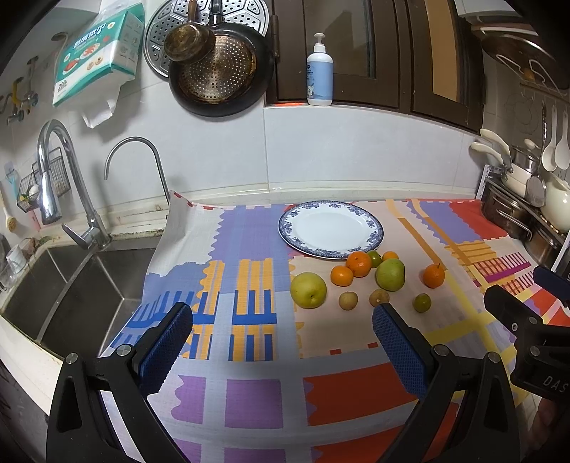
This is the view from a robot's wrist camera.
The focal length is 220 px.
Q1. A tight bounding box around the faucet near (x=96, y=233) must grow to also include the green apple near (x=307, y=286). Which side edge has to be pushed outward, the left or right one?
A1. right

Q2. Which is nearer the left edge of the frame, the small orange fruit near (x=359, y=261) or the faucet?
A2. the faucet

